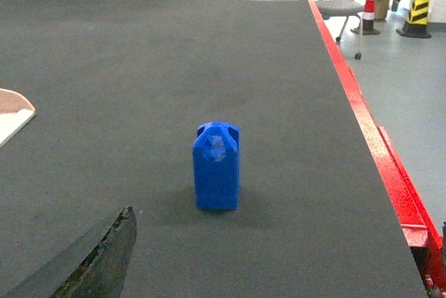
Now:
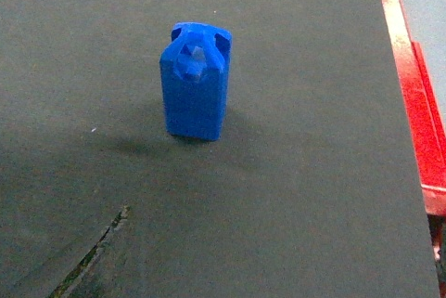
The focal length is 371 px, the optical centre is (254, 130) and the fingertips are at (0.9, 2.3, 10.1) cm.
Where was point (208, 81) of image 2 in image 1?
[227, 159]
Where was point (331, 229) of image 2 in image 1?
[332, 262]
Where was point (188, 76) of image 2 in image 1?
[212, 158]
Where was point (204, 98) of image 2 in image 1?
[224, 175]
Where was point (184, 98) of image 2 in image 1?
[209, 177]
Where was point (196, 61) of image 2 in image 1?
[216, 149]
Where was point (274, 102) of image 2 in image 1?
[276, 179]
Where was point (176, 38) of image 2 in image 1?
[201, 133]
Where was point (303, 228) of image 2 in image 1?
[310, 264]
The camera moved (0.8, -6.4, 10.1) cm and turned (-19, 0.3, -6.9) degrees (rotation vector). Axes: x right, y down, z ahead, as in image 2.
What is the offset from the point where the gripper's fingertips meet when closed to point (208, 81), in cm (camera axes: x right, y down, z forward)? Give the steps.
In image 1: (227, 159)
Lens distortion: small
Corrected for the turn = (227, 159) rotated by (19, -0.3, 6.9) degrees = (228, 30)
Parallax in y = 30 − 81 = -51 px
Pixels from centre = 30 − 130 = -100 px
Depth = (focal length × move down − pixels from centre × move ahead) / parallax = (371 × (-6.4) − (-100) × 10.1) / (-51) = (-2374.4 − (-1010)) / (-51) = -1364.4 / (-51) = 26.8 cm
Right of the camera = (x − centre x) × depth / focal length = (208 − 254) × 26.8 / 371 = -3.3 cm
Down from the camera = (y − centre y) × depth / focal length = (81 − 130) × 26.8 / 371 = -3.5 cm
From the fingertips = (right, down, depth) − fingertips = (-3.3, -3.5, 26.8) − (0.9, 2.3, 10.1) = (-4.2, -5.8, 16.7) cm
Would the fingertips close on that exact spot? no
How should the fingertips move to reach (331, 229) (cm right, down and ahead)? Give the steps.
In image 1: (332, 262)
Lens distortion: small
Corrected for the turn = (332, 262) rotated by (19, -0.3, 6.9) degrees = (317, 142)
Parallax in y = 142 − 229 = -87 px
Pixels from centre = 142 − 130 = 12 px
Depth = (focal length × move down − pixels from centre × move ahead) / parallax = (371 × (-6.4) − 12 × 10.1) / (-87) = (-2374.4 − 121.2) / (-87) = -2495.6 / (-87) = 28.7 cm
Right of the camera = (x − centre x) × depth / focal length = (331 − 254) × 28.7 / 371 = 6.0 cm
Down from the camera = (y − centre y) × depth / focal length = (229 − 130) × 28.7 / 371 = 7.7 cm
From the fingertips = (right, down, depth) − fingertips = (6.0, 7.7, 28.7) − (0.9, 2.3, 10.1) = (5.1, 5.4, 18.6) cm
Would the fingertips close on that exact spot? no
